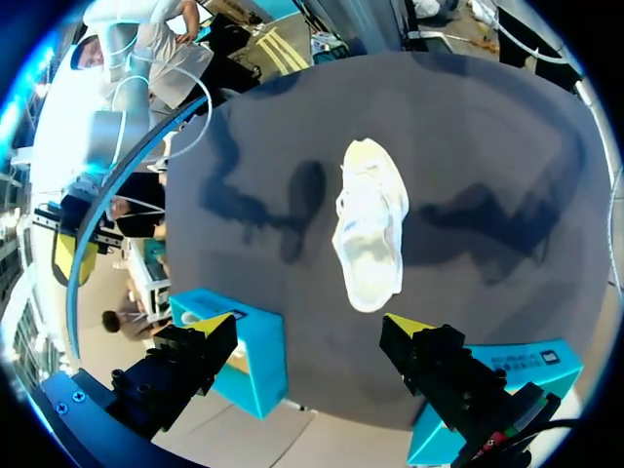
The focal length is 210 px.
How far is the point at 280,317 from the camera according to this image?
1.605 ft

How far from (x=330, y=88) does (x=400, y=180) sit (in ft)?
0.910

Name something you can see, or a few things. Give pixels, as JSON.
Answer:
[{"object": "shoe", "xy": [370, 235]}]

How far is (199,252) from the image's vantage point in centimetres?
64.0

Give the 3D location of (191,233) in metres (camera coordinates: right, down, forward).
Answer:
(-0.426, -0.019, 0.657)

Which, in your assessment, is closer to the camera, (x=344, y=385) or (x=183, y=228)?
(x=344, y=385)

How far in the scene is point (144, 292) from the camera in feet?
4.038

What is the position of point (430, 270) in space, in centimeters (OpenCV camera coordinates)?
(22.0, 5.8, 32.8)

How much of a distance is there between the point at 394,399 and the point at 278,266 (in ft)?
1.489

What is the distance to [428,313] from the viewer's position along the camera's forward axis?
332 millimetres

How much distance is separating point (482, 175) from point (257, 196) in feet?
1.635

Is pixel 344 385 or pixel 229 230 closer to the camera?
pixel 344 385

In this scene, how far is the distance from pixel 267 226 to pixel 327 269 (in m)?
0.176

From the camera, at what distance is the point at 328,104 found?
0.388 meters

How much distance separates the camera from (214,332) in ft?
0.257

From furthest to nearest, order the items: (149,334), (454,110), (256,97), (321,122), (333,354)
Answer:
1. (149,334)
2. (256,97)
3. (333,354)
4. (321,122)
5. (454,110)

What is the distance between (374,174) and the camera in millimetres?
291

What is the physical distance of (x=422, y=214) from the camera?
328mm
